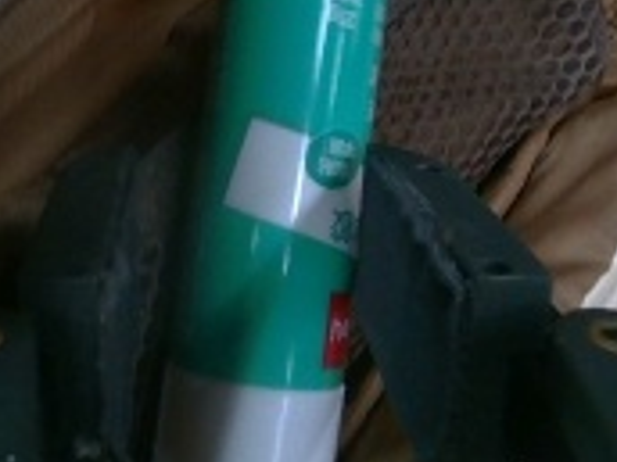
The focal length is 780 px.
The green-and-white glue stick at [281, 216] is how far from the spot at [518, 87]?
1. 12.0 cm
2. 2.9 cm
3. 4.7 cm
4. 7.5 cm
4. 7.5 cm
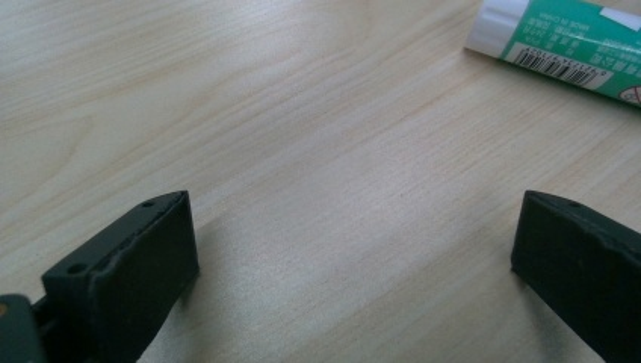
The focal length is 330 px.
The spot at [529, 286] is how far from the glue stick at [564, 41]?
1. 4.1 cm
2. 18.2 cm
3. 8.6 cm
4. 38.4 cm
3. 8.6 cm
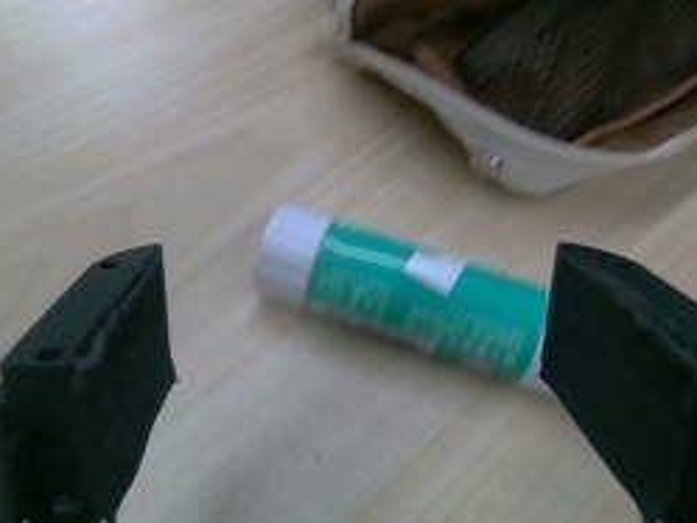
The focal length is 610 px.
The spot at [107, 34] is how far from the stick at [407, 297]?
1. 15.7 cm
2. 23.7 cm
1. 15.7 cm
